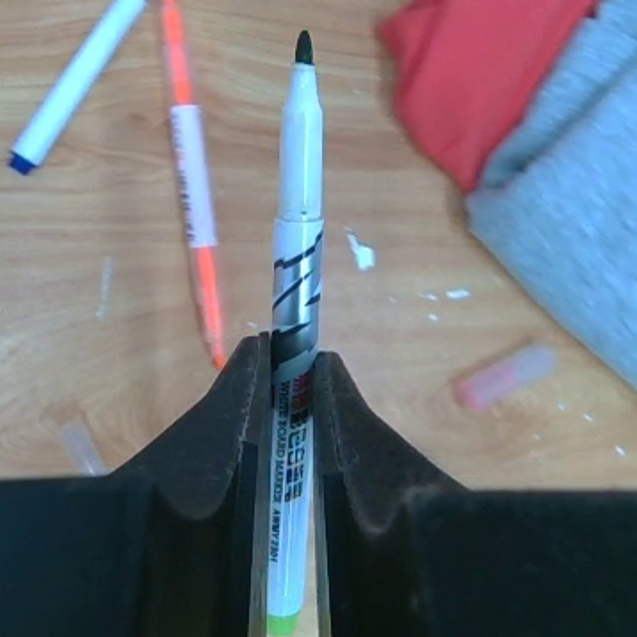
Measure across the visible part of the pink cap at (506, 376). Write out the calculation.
True size ≈ 4.0 cm
Opposite edges: (460, 399), (554, 353)
Size in the image = √((554 − 460)² + (399 − 353)²) = 105 px
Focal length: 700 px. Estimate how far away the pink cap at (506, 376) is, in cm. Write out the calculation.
Distance = focal length × true size ÷ size in the image = 700 × 4.0 ÷ 105 = 26.7 cm
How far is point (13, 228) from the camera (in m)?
0.233
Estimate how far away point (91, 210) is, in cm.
23.8
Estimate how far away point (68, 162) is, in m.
0.236
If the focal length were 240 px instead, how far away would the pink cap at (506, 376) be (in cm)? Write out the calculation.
Distance = focal length × true size ÷ size in the image = 240 × 4.0 ÷ 105 = 9.1 cm
